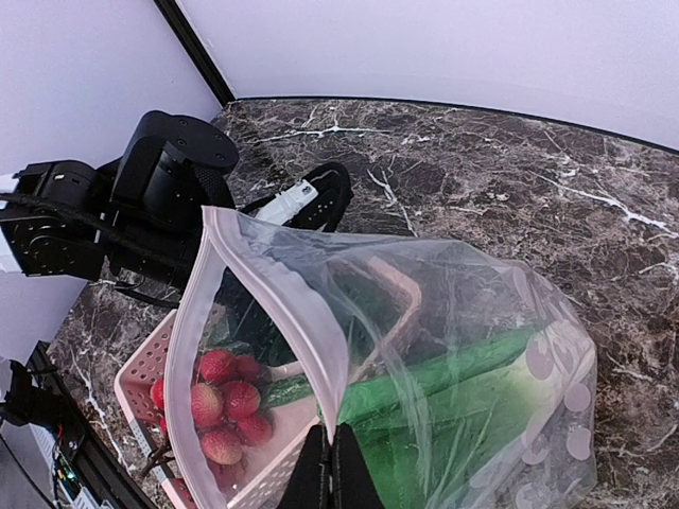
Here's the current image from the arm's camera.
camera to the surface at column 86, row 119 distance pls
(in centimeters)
58.0 centimeters.
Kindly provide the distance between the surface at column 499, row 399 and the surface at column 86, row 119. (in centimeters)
80.0 centimeters.
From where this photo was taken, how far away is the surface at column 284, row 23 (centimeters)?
57.6 centimeters.
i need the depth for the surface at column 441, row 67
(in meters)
0.508 meters.
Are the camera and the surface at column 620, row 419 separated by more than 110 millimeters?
Yes.
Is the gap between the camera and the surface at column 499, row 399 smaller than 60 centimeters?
Yes.
